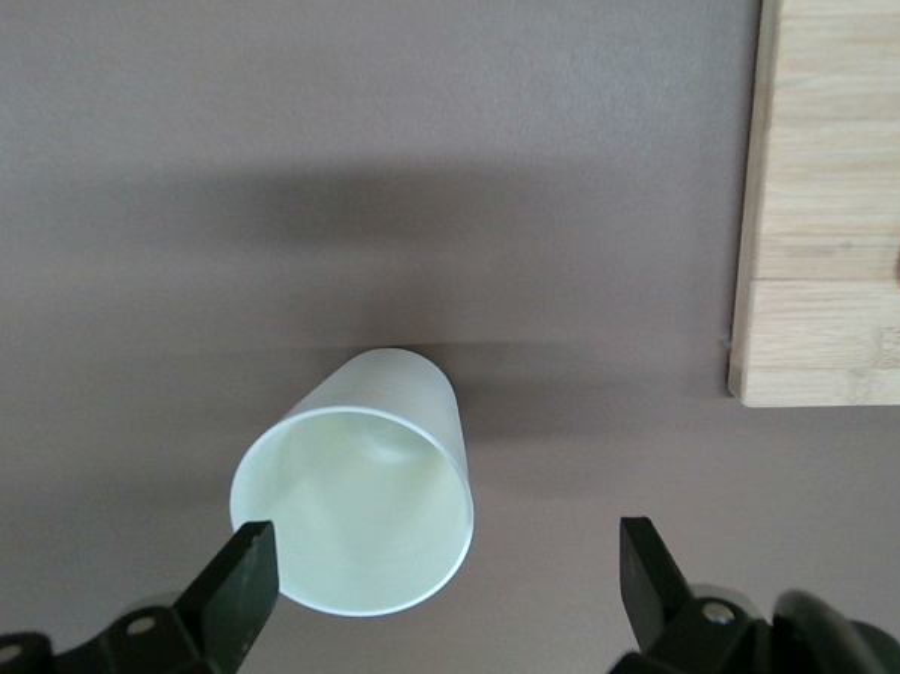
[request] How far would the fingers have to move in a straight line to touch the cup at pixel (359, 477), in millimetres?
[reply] roughly 91 mm
